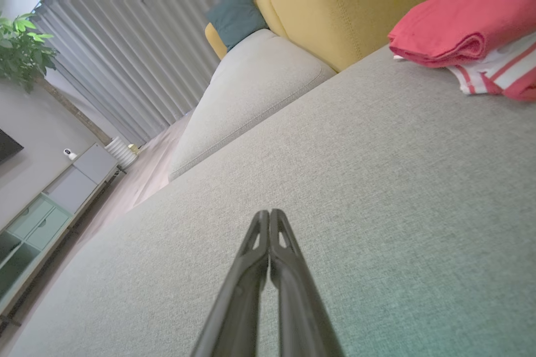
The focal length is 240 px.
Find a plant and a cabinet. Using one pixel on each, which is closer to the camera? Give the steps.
Plant: at (13, 45), depth ≈ 235.3 cm
Cabinet: at (38, 213), depth ≈ 198.0 cm
Comparison: 198.0 < 235.3
Closer to the camera: cabinet
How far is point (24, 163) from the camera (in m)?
2.311
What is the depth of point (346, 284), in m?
0.153
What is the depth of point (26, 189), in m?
2.217
